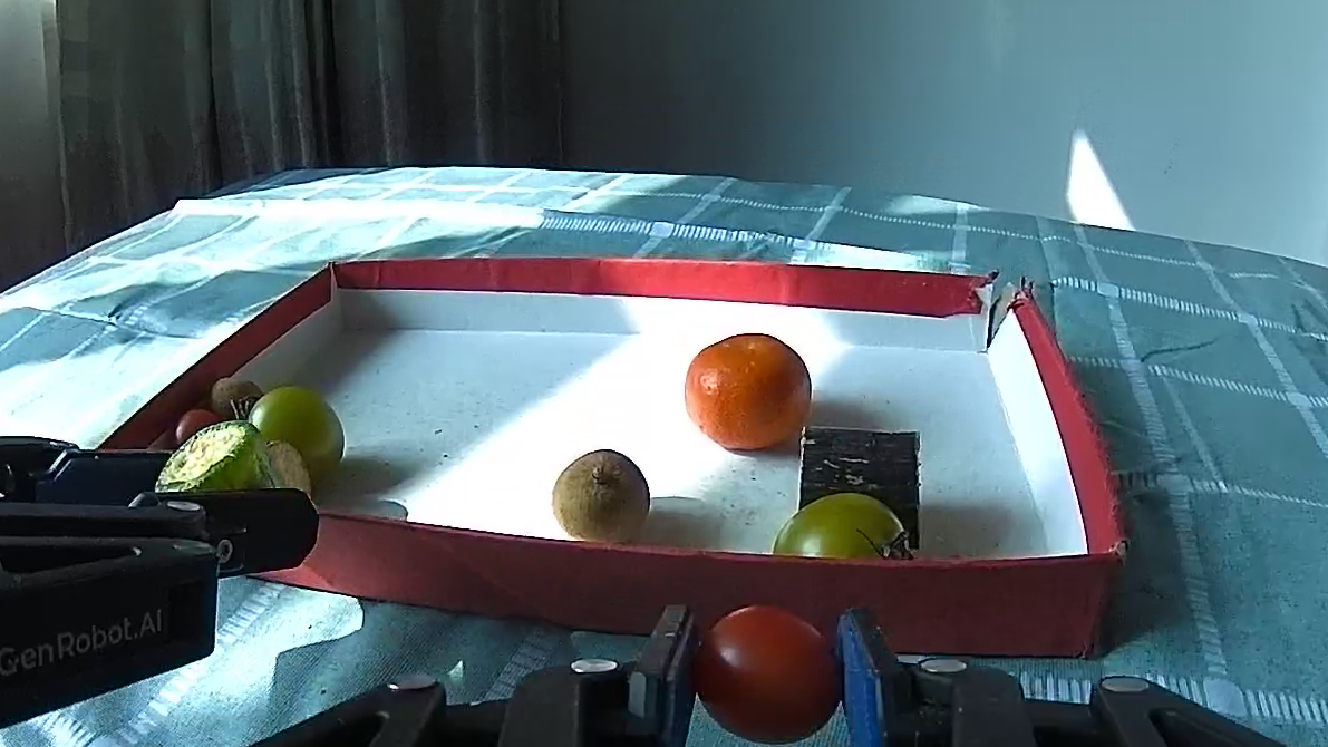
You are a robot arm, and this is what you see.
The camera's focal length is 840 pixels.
- Out of the orange and the kiwi at [598, 496], which one is the farther away?
- It's the orange.
- Distance of the red cherry tomato at [765, 672] from the lens? Roughly is fine.
- 5 inches.
